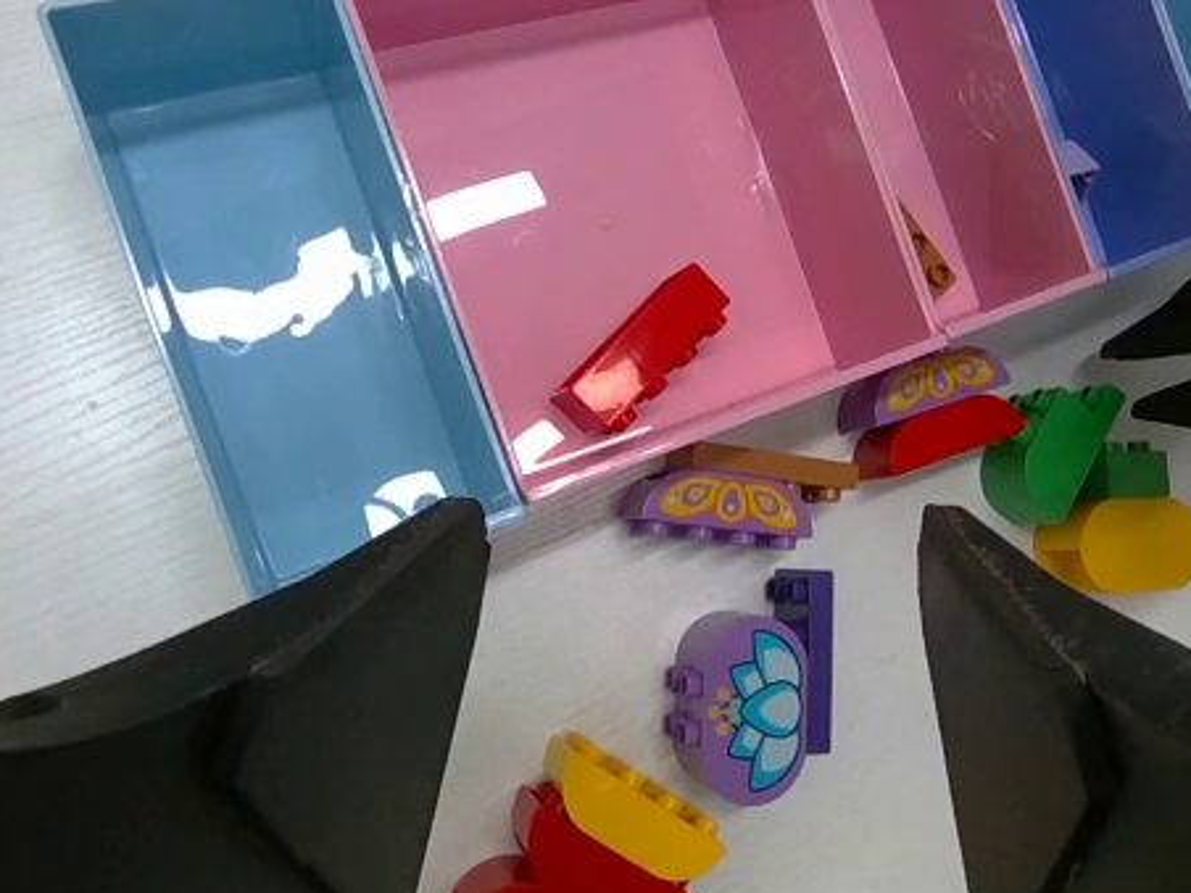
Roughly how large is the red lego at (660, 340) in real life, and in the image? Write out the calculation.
Real span ≈ 6.8 cm
Edges: (576, 424), (716, 285)
Apparent span = √((716 − 576)² + (424 − 285)²) = 197 px
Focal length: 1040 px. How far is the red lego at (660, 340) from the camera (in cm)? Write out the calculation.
Depth = focal length × real span ÷ apparent span = 1040 × 6.8 ÷ 197 = 35.9 cm
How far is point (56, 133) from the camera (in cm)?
32.4
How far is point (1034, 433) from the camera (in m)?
0.411
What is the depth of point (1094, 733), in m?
0.075
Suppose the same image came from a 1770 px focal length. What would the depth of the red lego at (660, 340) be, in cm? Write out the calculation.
Depth = focal length × real span ÷ apparent span = 1770 × 6.8 ÷ 197 = 61.1 cm
